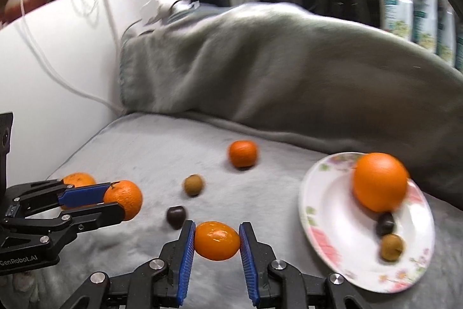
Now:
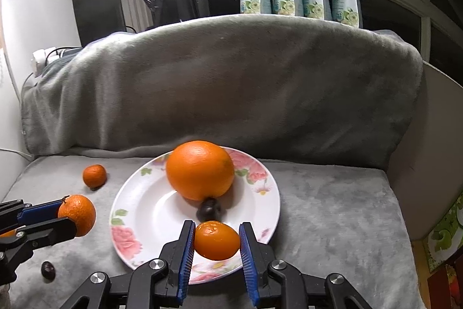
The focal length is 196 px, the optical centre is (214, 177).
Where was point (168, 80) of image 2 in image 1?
[359, 81]
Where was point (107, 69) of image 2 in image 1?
[288, 40]
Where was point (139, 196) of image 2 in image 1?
[321, 193]
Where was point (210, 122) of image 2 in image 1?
[379, 134]
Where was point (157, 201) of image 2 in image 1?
[334, 203]
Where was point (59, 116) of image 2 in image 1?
[190, 72]
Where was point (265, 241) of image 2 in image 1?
[428, 259]
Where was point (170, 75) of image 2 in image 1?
[363, 76]
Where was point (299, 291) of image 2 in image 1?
on the gripper
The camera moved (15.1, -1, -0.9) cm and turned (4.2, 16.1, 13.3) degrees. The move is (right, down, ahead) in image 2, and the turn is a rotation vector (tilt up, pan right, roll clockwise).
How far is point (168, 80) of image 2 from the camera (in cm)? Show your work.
In image 1: (359, 81)
Lens distortion: too large to triangulate
Estimated depth: about 22.2 cm
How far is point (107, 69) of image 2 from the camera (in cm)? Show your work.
In image 1: (288, 40)
Lens distortion: too large to triangulate
Estimated depth: about 22.1 cm
